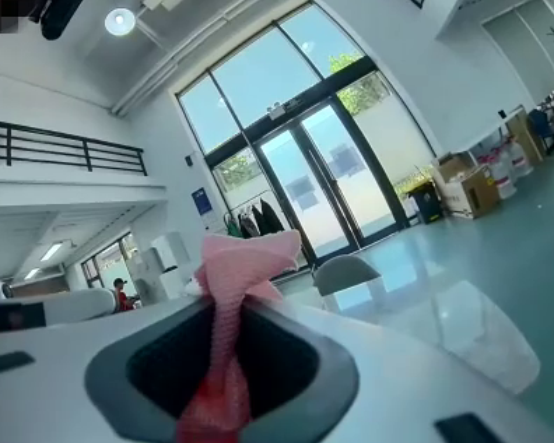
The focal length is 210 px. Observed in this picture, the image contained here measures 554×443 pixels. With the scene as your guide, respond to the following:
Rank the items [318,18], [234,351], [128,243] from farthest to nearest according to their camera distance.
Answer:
[128,243] > [318,18] > [234,351]

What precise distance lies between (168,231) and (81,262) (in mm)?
3656

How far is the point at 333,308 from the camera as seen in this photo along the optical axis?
0.781 m

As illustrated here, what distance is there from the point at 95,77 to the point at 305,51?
4.238 metres

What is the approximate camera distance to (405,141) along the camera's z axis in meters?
3.107

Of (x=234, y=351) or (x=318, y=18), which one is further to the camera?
(x=318, y=18)

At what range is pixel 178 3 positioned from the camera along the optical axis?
2.266 m

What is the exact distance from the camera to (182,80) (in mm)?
3305

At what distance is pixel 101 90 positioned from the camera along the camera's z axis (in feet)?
9.033

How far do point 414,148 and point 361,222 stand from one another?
4.804ft

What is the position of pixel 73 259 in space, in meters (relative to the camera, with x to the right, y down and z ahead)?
(-5.854, 1.378, 4.402)

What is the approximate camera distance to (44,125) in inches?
67.06

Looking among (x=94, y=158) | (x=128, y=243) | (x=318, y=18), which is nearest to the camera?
(x=94, y=158)

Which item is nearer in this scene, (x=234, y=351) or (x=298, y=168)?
(x=234, y=351)

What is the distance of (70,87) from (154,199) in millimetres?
2764

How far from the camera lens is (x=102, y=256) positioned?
4360mm

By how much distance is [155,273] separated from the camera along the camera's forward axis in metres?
3.491

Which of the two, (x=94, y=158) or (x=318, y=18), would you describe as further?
(x=318, y=18)

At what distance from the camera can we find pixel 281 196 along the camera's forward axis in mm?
3624

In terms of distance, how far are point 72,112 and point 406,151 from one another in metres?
5.766

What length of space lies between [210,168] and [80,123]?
8.554 feet

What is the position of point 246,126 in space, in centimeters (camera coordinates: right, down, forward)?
(-50.1, -172.2, 352.5)

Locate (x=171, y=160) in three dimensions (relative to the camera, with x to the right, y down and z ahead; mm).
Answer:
(-2024, -1179, 3580)
